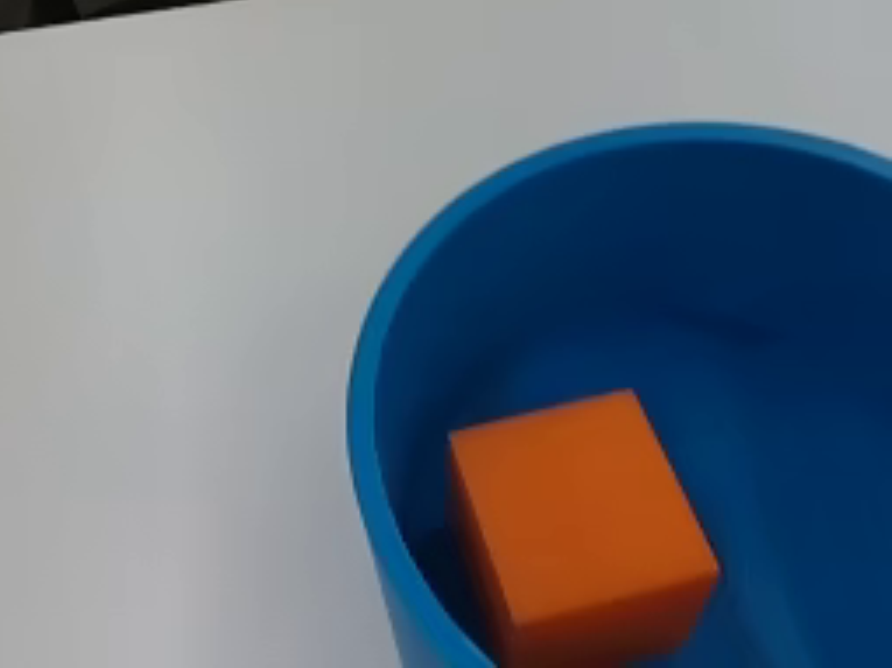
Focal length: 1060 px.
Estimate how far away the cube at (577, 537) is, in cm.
26.5
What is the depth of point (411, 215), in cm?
41.4
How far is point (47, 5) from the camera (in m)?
1.779
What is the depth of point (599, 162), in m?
0.279
